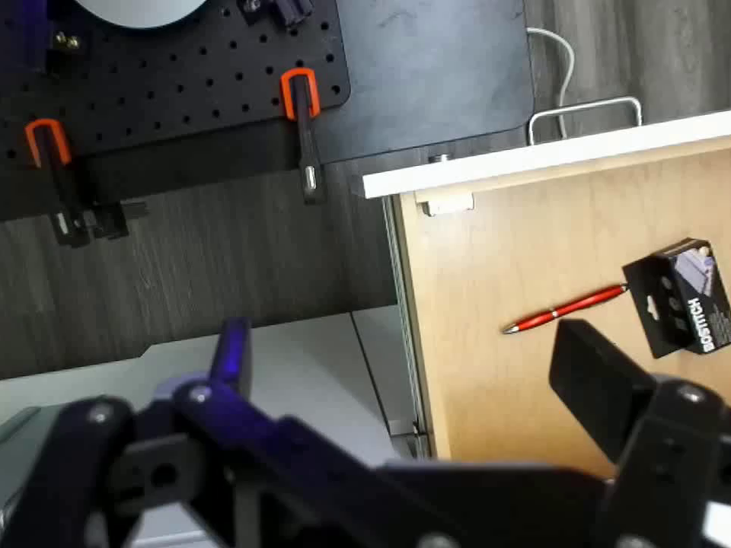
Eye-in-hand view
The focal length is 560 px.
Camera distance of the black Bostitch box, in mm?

545 millimeters

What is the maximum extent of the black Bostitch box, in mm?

112 millimeters

